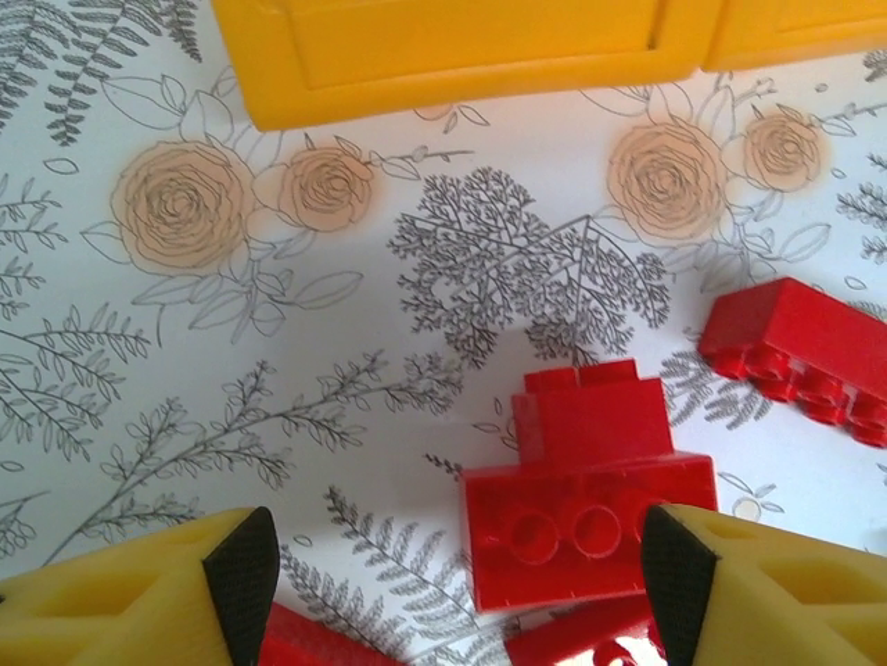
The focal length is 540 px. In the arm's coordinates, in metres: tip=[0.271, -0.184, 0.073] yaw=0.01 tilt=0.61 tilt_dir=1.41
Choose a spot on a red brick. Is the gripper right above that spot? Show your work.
Red brick: pixel (589, 527)
Spot straight below the gripper: (432, 487)
Offset right in the picture ≈ 0.037 m
Offset up in the picture ≈ -0.008 m
Picture right, in the arm's axes = (cos(yaw), sin(yaw)) = (cos(0.01), sin(0.01)) = (1.000, 0.010)
Picture up, in the arm's axes = (-sin(yaw), cos(yaw)) = (-0.010, 1.000)
Move = offset right * picture right + offset up * picture up = 0.037 * (1.000, 0.010) + (-0.008) * (-0.010, 1.000) = (0.037, -0.008) m
Goal = tip + move = (0.271, -0.184) + (0.037, -0.008) = (0.308, -0.192) m
Distance to move = sqrt(0.037^2 + (-0.008)^2) = 0.038 m
Lined up (within 0.02 m)? 0.038 >= 0.02, so no
